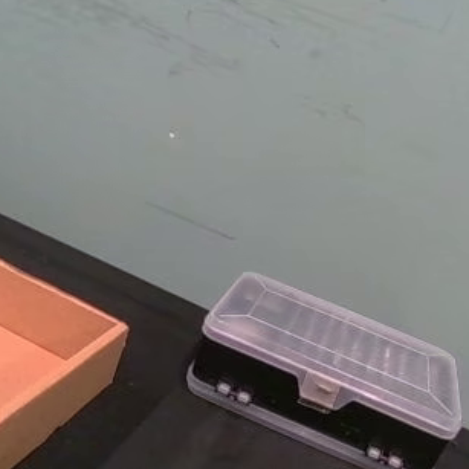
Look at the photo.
How long is it, the box at column 359, row 390 in cm?
15.3 centimetres

